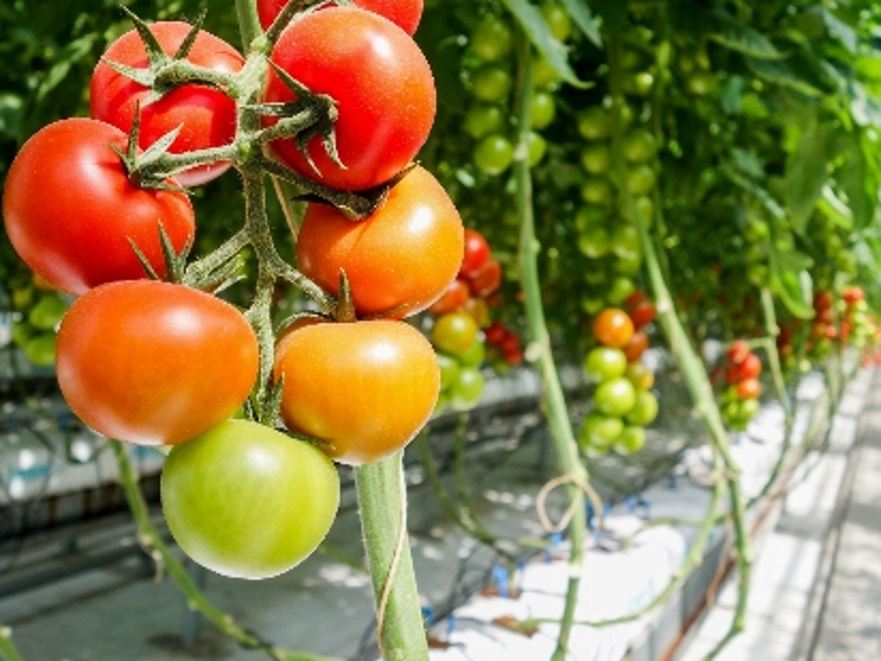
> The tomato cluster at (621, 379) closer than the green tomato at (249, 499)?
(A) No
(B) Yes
A
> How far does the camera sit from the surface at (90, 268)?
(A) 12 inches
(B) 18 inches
B
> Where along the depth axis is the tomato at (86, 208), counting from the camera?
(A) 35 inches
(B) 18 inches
B
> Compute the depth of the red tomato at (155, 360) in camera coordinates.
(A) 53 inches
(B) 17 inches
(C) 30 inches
B
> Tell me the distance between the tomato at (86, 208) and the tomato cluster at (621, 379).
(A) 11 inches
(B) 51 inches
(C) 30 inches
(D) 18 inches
B
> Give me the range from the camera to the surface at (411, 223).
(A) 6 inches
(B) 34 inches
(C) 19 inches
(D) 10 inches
C
